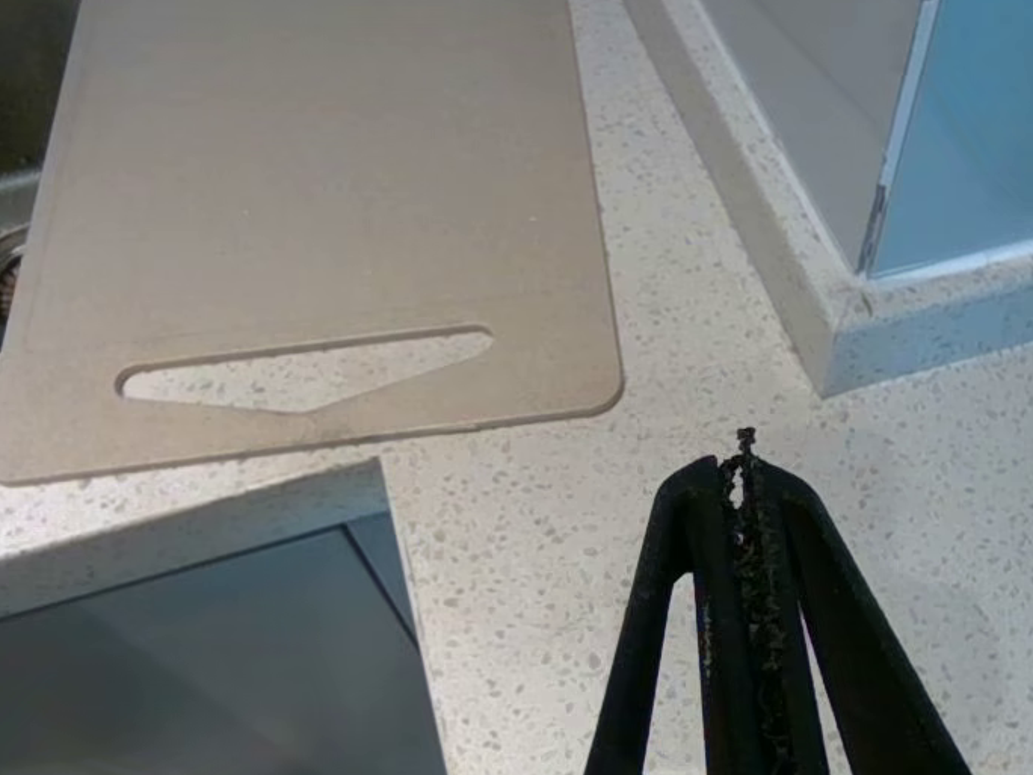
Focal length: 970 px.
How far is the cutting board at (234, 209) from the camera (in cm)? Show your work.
Actual span ≈ 23.7 cm
Opposite edges: (29, 234), (590, 166)
Apparent span = √((590 - 29)² + (234 - 166)²) = 565 px
Depth = focal length × actual span / apparent span = 970 × 23.7 / 565 = 40.7 cm
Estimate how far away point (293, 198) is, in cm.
40.6
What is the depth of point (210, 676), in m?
0.469
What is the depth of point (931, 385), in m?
0.358
